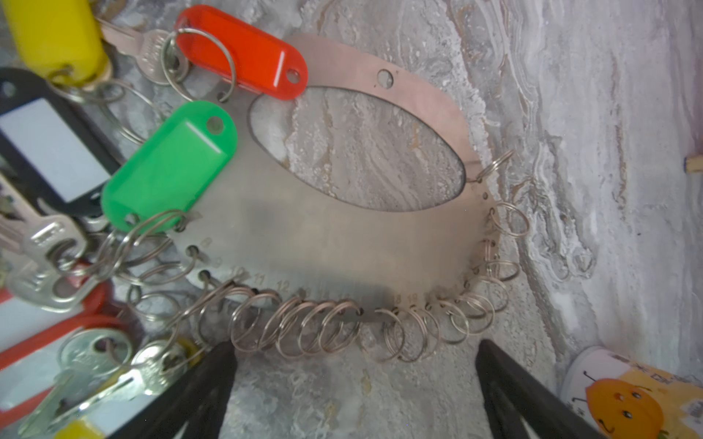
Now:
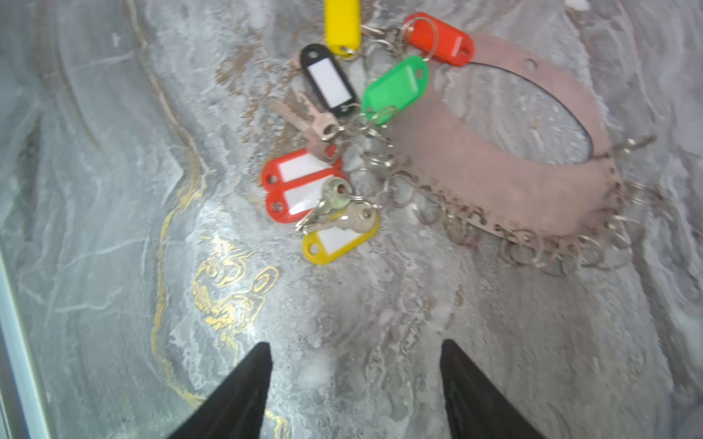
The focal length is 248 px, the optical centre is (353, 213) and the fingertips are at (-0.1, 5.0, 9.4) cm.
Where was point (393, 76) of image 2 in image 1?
[165, 141]
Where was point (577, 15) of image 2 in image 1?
out of view
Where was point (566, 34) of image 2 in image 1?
[434, 11]
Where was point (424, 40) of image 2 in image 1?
[214, 61]
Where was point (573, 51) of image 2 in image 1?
[443, 33]
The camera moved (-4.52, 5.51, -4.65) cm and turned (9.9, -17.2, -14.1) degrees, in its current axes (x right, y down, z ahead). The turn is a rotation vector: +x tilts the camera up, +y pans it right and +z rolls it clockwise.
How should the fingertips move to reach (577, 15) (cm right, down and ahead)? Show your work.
In image 1: out of view, so can't triangulate
Depth by eye ≈ 17.4 cm
Right of the camera ≈ 15.8 cm
Down from the camera ≈ -13.1 cm
From the fingertips = (right, down, depth) − fingertips = (15.8, -13.1, 17.4) − (-0.1, 5.0, 9.4) = (15.9, -18.1, 8.0) cm
Between the fingers? no
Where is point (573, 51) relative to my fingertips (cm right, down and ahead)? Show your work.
In image 1: (443, 33)
Lens distortion: small
Without the rotation = (443, 33) rotated by (-9.9, 17.2, 14.1) degrees = (567, 102)
Shift in y = 102 − 51 = 51 px
Pixels from centre = 102 − 213 = -111 px
Depth = (focal length × move down − pixels from centre × move ahead) / shift = (248 × 5.51 − (-111) × (-4.65)) / 51 = (1366.48 − 516.15) / 51 = 850.33 / 51 = 16.7 cm
Right of the camera ≈ 14.9 cm
Down from the camera ≈ -10.3 cm
From the fingertips = (right, down, depth) − fingertips = (14.9, -10.3, 16.7) − (-0.1, 5.0, 9.4) = (15.0, -15.3, 7.3) cm
Between the fingers? no
